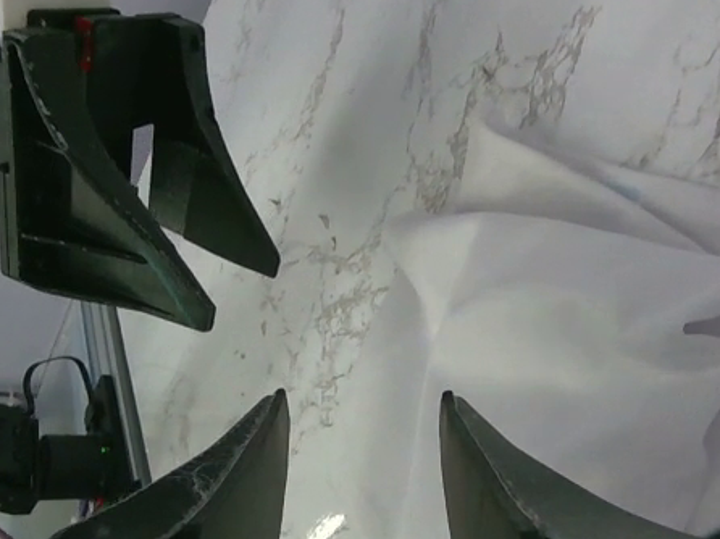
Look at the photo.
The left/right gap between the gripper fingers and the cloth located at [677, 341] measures 9 centimeters right.
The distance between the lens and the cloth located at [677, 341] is 17 centimeters.
